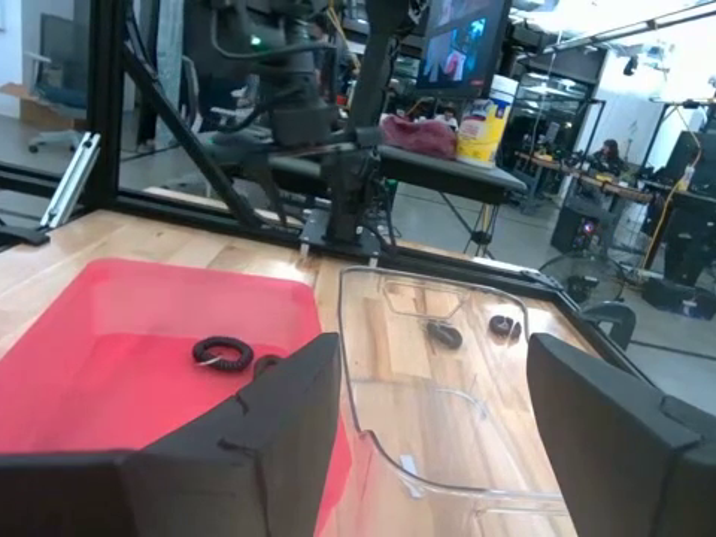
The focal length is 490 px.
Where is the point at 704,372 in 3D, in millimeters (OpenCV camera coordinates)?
(2189, 655, 2869)

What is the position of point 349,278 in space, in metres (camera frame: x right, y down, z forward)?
(-0.010, 0.014, 0.694)

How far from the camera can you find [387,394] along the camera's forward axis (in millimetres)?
445

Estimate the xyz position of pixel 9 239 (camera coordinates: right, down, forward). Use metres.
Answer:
(-0.401, -0.034, 0.588)

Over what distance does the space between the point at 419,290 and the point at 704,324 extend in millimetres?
4081

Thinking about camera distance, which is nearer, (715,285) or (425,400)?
(425,400)

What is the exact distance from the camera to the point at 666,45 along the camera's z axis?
4.52 meters

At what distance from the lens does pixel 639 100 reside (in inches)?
182.46

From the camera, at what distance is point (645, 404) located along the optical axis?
68mm

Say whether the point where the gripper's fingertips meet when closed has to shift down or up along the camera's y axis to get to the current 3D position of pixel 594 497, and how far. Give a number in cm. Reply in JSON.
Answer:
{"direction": "down", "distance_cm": 1.9}

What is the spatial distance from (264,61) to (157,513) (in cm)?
48.3

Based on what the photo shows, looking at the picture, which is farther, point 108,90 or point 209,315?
point 108,90

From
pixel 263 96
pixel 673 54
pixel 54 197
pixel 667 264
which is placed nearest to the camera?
pixel 263 96

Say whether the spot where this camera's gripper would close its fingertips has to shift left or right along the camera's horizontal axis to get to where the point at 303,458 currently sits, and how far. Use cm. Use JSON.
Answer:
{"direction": "left", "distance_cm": 2.7}

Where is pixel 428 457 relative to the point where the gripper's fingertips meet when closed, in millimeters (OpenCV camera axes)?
(37, 128, 266)

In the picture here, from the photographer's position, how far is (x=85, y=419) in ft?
1.12

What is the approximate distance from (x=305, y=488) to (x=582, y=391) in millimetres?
48

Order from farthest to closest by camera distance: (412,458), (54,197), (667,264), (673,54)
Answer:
1. (673,54)
2. (667,264)
3. (54,197)
4. (412,458)

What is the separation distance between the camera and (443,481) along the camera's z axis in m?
0.35

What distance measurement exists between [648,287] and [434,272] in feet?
12.50

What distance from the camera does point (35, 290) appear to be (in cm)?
49.6

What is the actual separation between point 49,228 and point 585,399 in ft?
2.32

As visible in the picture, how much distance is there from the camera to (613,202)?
168.93 inches

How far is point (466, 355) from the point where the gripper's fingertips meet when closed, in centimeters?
45.6

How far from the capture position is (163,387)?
0.39m

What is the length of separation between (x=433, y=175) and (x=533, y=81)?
177.35 inches
